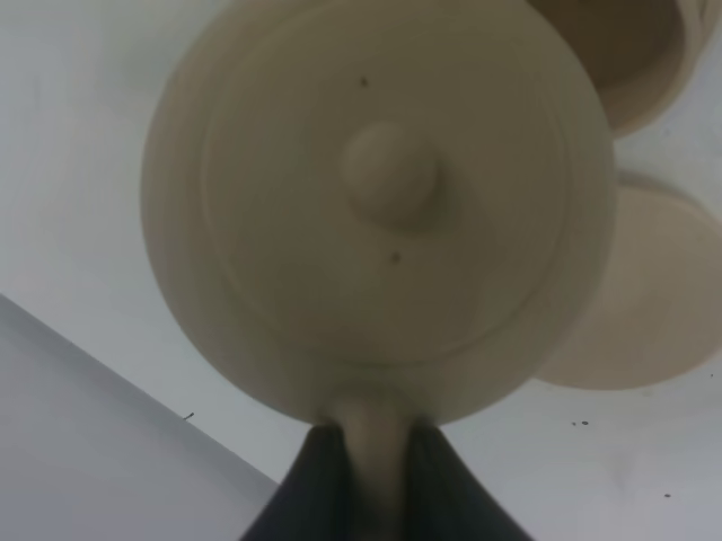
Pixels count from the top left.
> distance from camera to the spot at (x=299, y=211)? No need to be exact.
Its depth is about 6 in.
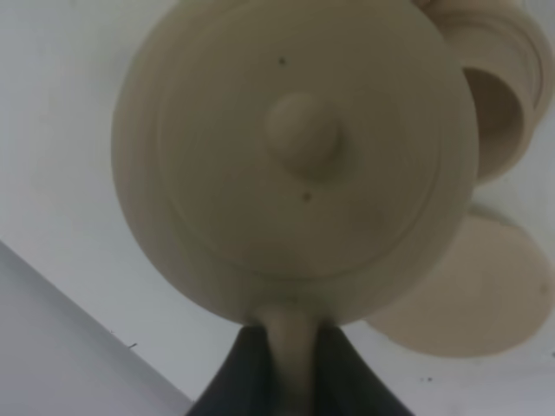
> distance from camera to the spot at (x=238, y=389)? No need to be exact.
Its depth is about 4 in.
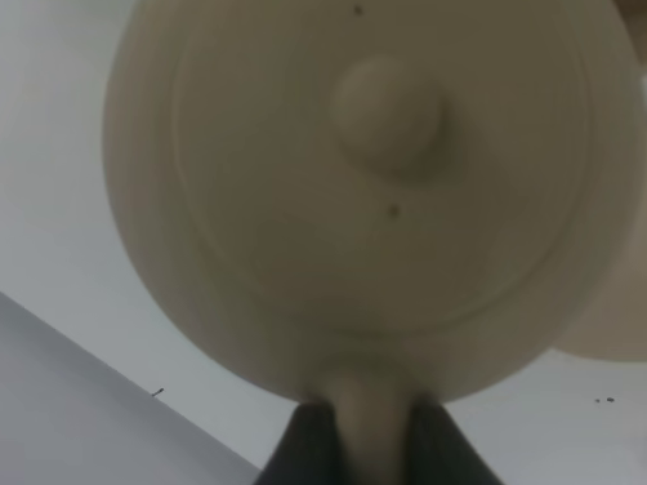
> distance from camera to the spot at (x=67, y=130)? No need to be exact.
Its depth is about 12 in.
